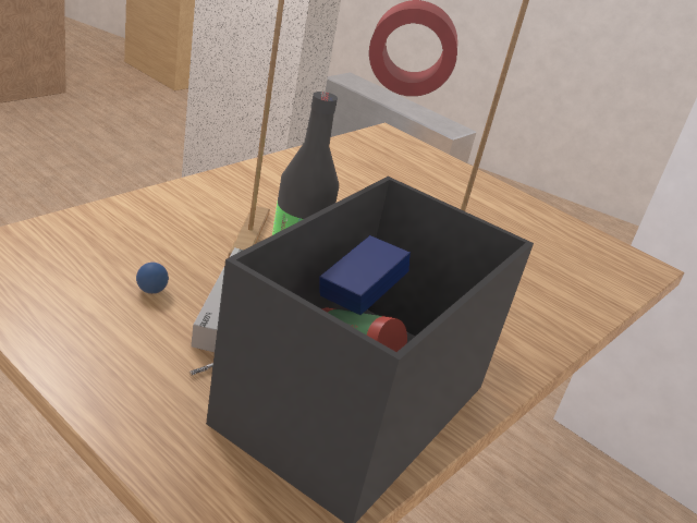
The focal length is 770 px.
Tell me the distance from the camera to the ball at x=151, y=278.
~1.01 m

Which one's nearer, the spot at pixel x=339, y=88 or the block at x=364, y=275?
The block at x=364, y=275

please estimate depth for the spot at pixel x=318, y=435
~0.75 m

